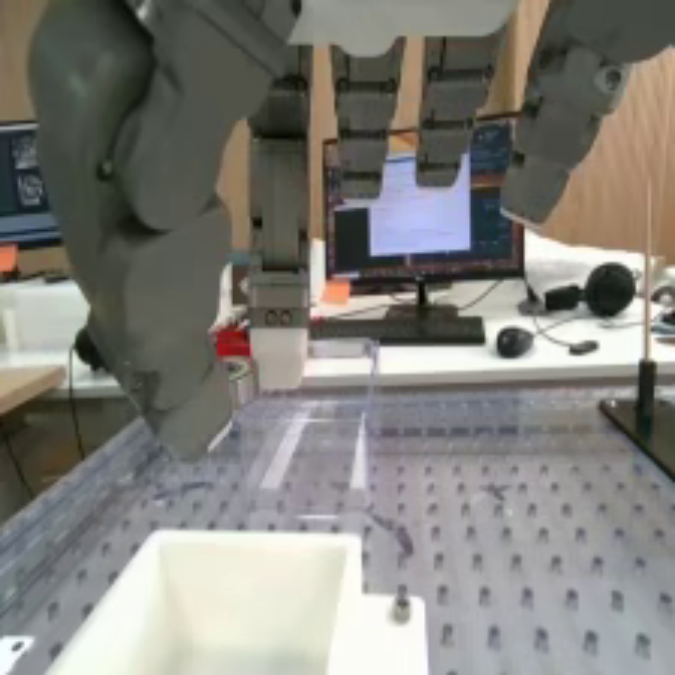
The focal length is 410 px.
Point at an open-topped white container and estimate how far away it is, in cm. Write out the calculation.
Position in the image: (245, 580)
Edge pixels: (100, 602), (423, 602)
Span in pixels = 423 − 100 = 323 px
Actual span ≈ 15.6 cm
Depth = focal length × actual span / span in pixels = 410 × 15.6 / 323 = 19.8 cm
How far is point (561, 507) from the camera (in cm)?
30.3
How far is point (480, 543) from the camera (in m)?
0.276
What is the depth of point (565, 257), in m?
1.099
